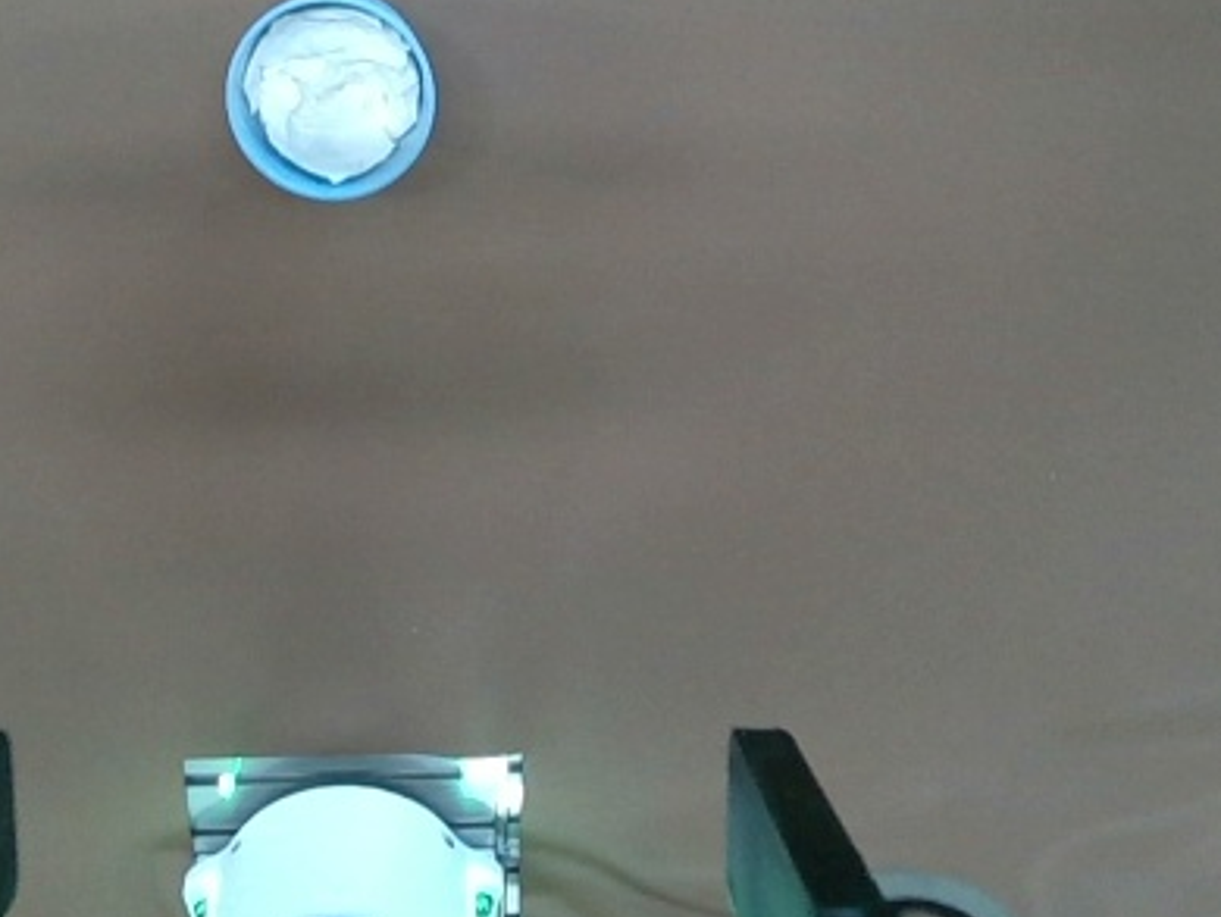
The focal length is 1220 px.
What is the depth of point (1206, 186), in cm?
59.5
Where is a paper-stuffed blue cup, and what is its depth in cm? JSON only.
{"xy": [327, 79], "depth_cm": 49.0}
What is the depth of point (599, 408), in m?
0.625
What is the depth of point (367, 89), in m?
0.492
